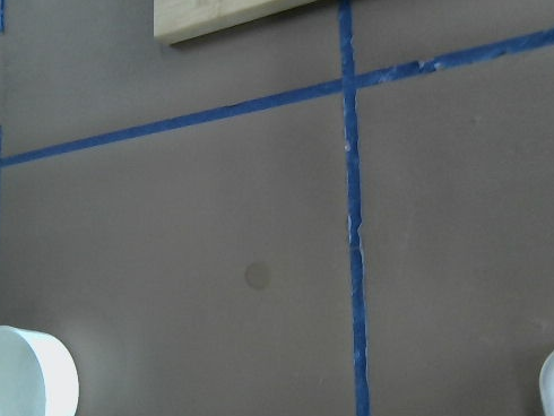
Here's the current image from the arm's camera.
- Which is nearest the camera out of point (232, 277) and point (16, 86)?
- Point (232, 277).
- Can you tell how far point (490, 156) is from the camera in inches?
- About 12.8 inches.
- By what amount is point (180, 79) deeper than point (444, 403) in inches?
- About 4.9 inches.
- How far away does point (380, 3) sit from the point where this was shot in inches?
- About 14.5 inches.
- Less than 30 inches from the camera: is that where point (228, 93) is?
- Yes.
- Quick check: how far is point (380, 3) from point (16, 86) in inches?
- About 15.7 inches.
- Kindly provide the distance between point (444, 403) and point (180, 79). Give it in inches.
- About 12.7 inches.
